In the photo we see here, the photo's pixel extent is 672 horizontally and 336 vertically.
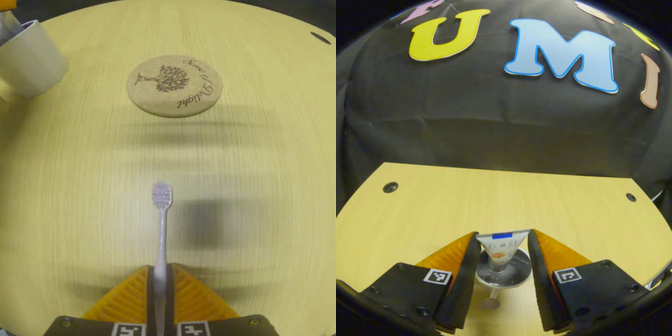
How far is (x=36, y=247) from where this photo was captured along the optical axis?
0.14 metres

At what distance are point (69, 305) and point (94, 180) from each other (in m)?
0.13

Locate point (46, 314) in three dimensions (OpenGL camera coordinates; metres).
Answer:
(-0.123, -0.161, -0.114)

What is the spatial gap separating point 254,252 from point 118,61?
25.1 cm

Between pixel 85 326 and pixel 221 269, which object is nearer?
pixel 85 326

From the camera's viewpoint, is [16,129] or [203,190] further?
[16,129]

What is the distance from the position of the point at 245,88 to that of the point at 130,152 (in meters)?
0.13

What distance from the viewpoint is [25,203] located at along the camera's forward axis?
147 mm

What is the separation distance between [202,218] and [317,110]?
0.601 feet

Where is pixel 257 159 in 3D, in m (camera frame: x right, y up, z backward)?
(0.073, 0.009, -0.151)

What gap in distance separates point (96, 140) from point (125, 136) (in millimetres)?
26

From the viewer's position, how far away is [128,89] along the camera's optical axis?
0.566 ft

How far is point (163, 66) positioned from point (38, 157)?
6.30 inches

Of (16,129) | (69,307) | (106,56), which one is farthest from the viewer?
(106,56)

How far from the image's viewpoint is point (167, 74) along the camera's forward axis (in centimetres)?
17.7

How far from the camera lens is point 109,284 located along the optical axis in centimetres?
12.6

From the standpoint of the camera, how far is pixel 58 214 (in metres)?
0.14

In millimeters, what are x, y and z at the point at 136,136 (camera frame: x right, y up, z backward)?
(-26, 30, -161)

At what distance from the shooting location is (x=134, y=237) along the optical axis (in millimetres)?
137

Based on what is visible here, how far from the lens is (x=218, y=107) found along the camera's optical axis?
0.17 metres

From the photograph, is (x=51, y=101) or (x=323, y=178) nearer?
(x=323, y=178)

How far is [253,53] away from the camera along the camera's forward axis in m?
0.19

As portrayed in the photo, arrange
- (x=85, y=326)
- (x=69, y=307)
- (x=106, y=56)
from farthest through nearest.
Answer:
(x=106, y=56)
(x=69, y=307)
(x=85, y=326)
